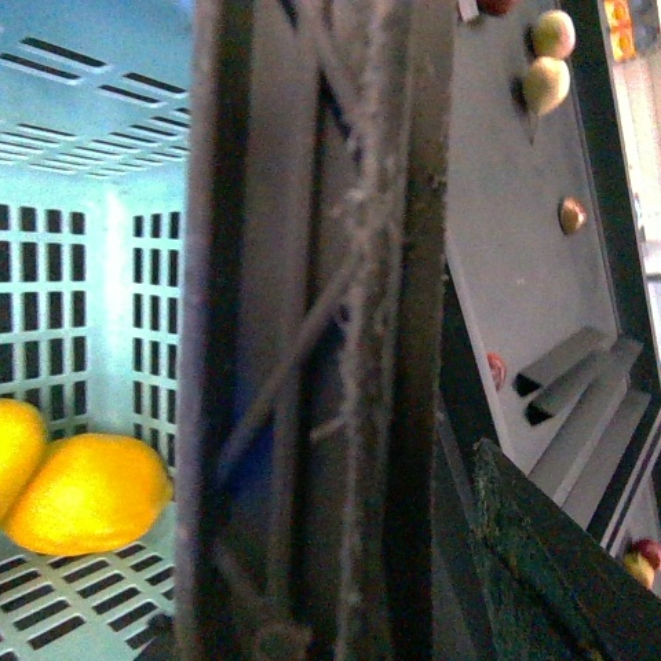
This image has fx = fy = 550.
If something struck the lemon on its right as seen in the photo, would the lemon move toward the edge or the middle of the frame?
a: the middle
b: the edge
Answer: b
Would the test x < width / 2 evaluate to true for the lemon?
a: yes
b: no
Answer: a
